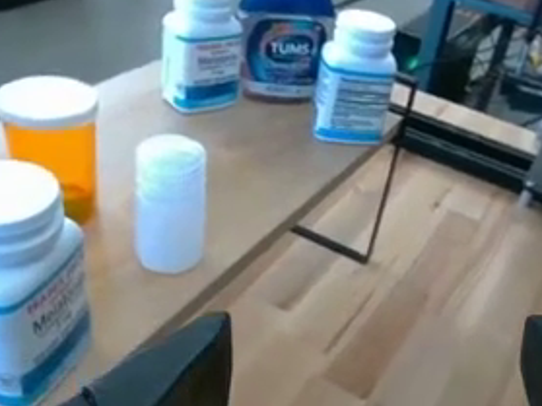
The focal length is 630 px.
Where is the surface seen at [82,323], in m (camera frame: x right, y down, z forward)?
(-0.075, 0.049, 0.259)

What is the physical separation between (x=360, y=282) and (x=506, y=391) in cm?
15.5

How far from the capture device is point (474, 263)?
1.945ft

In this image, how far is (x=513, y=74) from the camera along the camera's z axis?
2678mm

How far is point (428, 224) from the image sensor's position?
640 mm

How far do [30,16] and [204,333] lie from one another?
11.521 feet

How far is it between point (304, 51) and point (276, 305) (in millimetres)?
203

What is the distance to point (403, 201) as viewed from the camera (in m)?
0.672

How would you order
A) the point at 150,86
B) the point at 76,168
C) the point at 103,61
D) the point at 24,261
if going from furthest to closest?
the point at 103,61
the point at 150,86
the point at 76,168
the point at 24,261

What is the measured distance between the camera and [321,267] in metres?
0.565

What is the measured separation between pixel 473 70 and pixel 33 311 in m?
2.701

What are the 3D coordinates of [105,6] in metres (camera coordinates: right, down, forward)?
(-0.867, -1.043, 3.512)

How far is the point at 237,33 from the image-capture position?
447 mm

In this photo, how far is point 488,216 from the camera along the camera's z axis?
66.3 cm

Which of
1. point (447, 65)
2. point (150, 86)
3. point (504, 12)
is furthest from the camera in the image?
point (447, 65)

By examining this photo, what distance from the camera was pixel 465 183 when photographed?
718 mm

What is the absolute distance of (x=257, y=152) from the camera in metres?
0.423

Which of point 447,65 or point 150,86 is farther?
point 447,65

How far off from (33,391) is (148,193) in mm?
97

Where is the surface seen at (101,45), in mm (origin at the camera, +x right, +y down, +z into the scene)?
(-777, -731, 3067)

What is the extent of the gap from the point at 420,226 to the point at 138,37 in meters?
2.823

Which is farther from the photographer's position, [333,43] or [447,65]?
[447,65]
